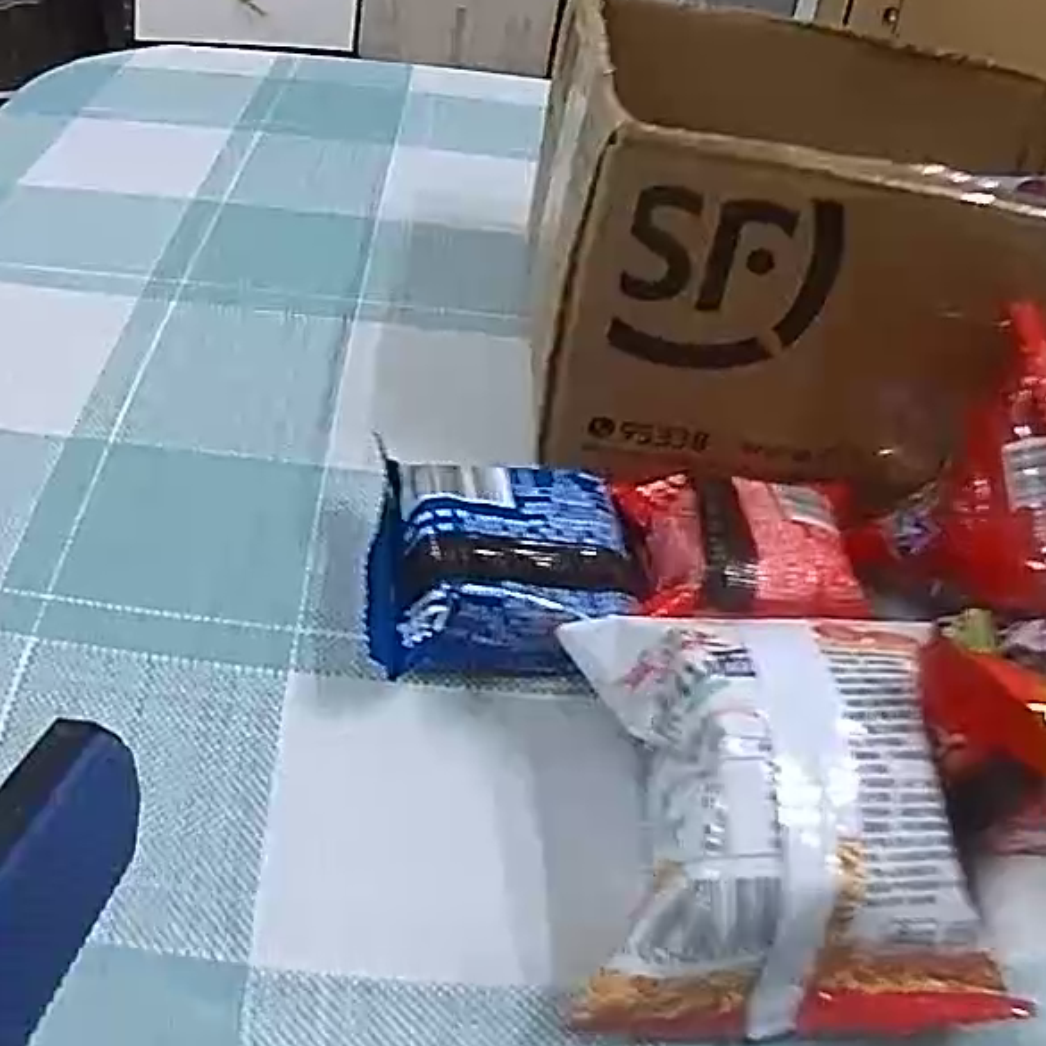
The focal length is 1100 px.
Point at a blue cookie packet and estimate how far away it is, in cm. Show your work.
Position in the image: (481, 559)
Opposite edges: (368, 566), (636, 571)
Span in the image = √((636 − 368)² + (571 − 566)²) = 268 px
Real span ≈ 6.0 cm
Distance from the camera = focal length × real span ÷ span in the image = 1100 × 6.0 ÷ 268 = 24.6 cm
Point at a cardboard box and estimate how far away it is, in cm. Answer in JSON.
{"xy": [759, 286], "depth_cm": 26.5}
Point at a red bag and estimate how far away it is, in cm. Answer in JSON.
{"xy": [1016, 520], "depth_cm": 24.0}
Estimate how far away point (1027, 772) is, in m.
0.184
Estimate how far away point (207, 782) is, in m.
0.208
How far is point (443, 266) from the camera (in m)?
0.394
